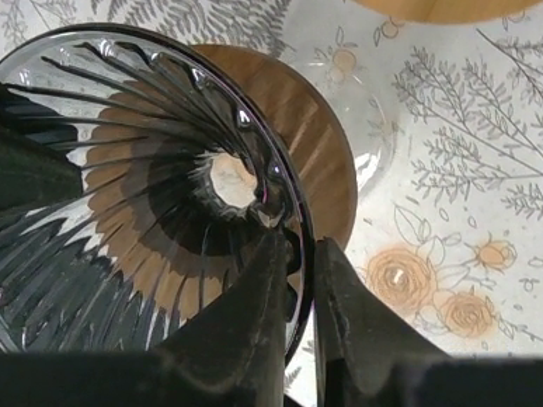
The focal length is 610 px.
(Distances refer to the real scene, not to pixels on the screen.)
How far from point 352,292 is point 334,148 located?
0.094 metres

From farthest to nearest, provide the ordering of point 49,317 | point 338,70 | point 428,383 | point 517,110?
1. point 338,70
2. point 517,110
3. point 49,317
4. point 428,383

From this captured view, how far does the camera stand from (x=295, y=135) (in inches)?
7.37

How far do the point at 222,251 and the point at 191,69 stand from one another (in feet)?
0.231

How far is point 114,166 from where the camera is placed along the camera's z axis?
7.80 inches

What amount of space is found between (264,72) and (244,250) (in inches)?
2.34

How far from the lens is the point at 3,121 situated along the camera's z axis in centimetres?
17.4

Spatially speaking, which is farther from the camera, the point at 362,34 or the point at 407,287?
the point at 407,287

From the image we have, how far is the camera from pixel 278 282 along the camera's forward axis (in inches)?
4.35

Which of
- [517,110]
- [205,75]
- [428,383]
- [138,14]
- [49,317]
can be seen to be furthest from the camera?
[138,14]

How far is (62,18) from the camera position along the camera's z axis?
38.1 centimetres

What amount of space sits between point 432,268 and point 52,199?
0.740ft

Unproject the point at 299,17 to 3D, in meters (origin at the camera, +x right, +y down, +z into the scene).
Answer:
(0.016, -0.102, 0.329)

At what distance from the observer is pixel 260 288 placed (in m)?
0.105

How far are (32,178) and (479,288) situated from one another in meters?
0.249

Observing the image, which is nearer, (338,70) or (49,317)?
(49,317)

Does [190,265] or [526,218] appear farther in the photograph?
[526,218]

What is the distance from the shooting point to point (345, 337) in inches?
3.28

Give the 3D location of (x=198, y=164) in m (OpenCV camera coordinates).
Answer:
(-0.024, -0.013, 0.207)

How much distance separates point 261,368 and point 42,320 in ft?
0.478

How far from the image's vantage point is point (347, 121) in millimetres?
335

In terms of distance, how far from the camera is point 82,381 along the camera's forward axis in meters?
0.034

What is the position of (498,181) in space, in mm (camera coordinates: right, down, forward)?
(120, -12, 314)
